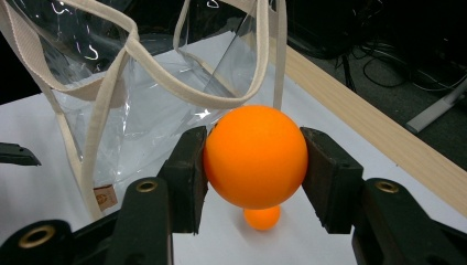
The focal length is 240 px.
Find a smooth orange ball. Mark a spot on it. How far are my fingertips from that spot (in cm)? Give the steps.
Where the fingertips would meet: at (251, 146), depth ~ 11.2 cm
Smooth orange ball: at (261, 219), depth ~ 24.3 cm
Ahead = object depth - fingertip depth = 24.3 - 11.2 = 13.1 cm
Right of the fingertips ~ 2.0 cm
Down from the fingertips ~ 8.2 cm
Total distance = sqrt(ahead**2 + right**2 + down**2) = sqrt(13.1**2 + 2.0**2 + 8.2**2) = 15.6 cm
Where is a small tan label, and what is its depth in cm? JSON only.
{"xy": [104, 192], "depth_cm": 23.8}
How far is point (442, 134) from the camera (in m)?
1.20
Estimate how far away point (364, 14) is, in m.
1.55
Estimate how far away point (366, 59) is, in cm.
156.4
